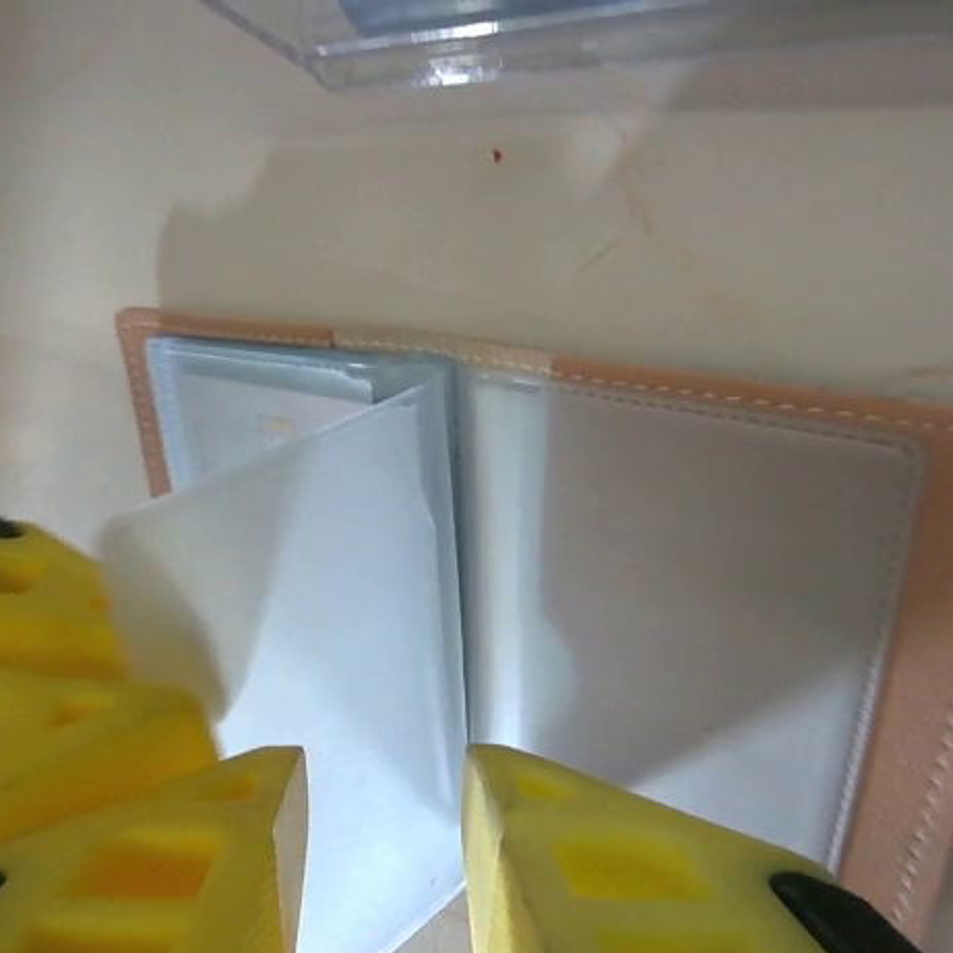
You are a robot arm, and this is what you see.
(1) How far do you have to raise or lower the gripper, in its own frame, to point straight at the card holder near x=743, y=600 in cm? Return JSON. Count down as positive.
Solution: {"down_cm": -1.0}
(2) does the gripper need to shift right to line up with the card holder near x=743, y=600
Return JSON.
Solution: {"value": true}
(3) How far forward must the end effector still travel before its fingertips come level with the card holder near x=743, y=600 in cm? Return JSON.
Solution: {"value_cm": 2.4}
